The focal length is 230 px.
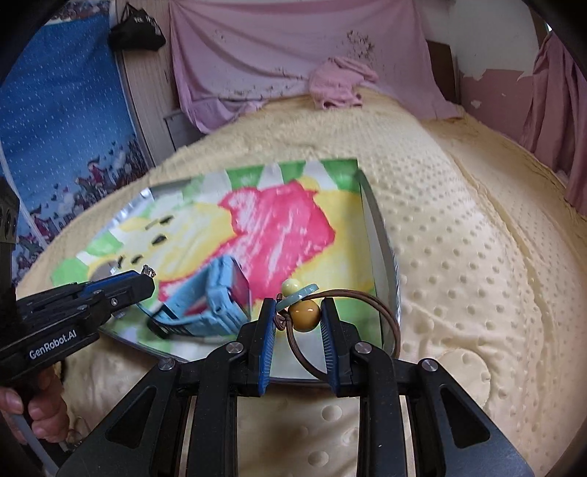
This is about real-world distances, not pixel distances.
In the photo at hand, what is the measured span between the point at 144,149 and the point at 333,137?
45.63 inches

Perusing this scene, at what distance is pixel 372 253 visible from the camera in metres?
0.185

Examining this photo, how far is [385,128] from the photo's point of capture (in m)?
0.502

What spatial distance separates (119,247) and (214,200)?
0.157 meters

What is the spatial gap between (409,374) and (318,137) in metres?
0.523

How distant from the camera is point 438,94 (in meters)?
0.924

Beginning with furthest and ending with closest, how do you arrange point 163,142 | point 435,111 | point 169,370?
point 163,142
point 435,111
point 169,370

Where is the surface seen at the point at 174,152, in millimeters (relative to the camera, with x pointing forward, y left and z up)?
(1263, 814, 640)

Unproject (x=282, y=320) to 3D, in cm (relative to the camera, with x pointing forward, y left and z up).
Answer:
(11.4, 0.7, -3.8)

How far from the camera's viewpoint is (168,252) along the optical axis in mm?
227

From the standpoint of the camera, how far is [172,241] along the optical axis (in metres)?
0.243

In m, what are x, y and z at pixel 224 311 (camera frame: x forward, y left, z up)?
(0.124, 0.041, -0.037)

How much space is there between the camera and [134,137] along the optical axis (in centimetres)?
89.7

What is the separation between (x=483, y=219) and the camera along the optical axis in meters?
0.216

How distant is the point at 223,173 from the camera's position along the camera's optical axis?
0.300m

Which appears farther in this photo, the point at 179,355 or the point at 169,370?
the point at 179,355

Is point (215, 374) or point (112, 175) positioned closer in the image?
point (215, 374)

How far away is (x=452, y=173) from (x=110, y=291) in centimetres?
48.5

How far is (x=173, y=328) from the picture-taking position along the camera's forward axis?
0.129 m

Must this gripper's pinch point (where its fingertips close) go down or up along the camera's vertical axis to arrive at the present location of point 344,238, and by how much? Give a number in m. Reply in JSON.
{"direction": "up", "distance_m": 0.045}

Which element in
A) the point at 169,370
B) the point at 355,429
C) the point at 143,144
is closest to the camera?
the point at 169,370

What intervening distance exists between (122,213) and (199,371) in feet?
1.085

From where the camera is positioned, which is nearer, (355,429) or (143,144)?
(355,429)

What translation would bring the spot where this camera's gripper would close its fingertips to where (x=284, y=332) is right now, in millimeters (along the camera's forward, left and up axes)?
(14, 8, -20)

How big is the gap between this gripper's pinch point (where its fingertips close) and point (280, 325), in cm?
1.9

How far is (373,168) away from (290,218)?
0.169 m

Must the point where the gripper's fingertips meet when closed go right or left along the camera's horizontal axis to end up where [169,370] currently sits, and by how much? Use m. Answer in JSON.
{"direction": "left", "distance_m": 0.045}
